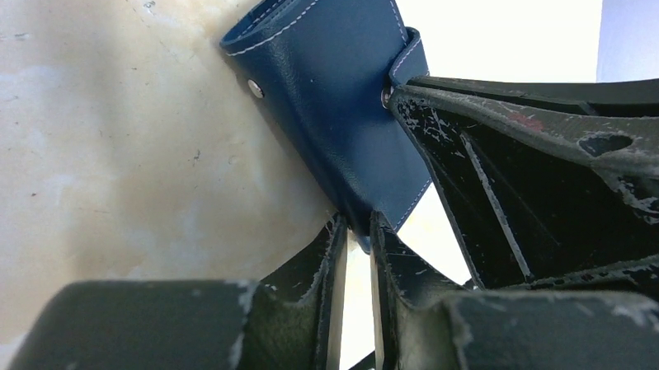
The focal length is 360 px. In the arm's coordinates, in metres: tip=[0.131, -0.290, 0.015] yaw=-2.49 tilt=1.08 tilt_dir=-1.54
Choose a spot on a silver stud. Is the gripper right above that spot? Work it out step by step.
Silver stud: at (253, 86)
Where the gripper would land: (355, 218)
Offset right in the picture ≈ -0.047 m
Offset up in the picture ≈ 0.049 m
Picture right, in the arm's axes = (cos(yaw), sin(yaw)) = (cos(-2.49), sin(-2.49)) = (-0.795, -0.606)
Picture up, in the arm's axes = (-sin(yaw), cos(yaw)) = (0.606, -0.795)
Move = offset right · picture right + offset up · picture up = -0.047 · (-0.795, -0.606) + 0.049 · (0.606, -0.795) = (0.067, -0.010) m
Target = tip + move = (0.131, -0.290) + (0.067, -0.010) = (0.198, -0.300) m
Distance to move = √(0.067² + (-0.010)²) = 0.068 m
Lined up (within 0.02 m)? 0.068 ≥ 0.02, so no
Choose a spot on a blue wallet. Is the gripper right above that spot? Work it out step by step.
Blue wallet: at (324, 49)
Where the gripper would land: (355, 218)
Offset right in the picture ≈ -0.027 m
Offset up in the picture ≈ 0.062 m
Picture right, in the arm's axes = (cos(yaw), sin(yaw)) = (cos(-2.49), sin(-2.49)) = (-0.795, -0.606)
Picture up, in the arm's axes = (-sin(yaw), cos(yaw)) = (0.606, -0.795)
Move = offset right · picture right + offset up · picture up = -0.027 · (-0.795, -0.606) + 0.062 · (0.606, -0.795) = (0.059, -0.033) m
Target = tip + move = (0.131, -0.290) + (0.059, -0.033) = (0.190, -0.323) m
Distance to move = √(0.059² + (-0.033)²) = 0.068 m
Lined up (within 0.02 m)? 0.068 ≥ 0.02, so no
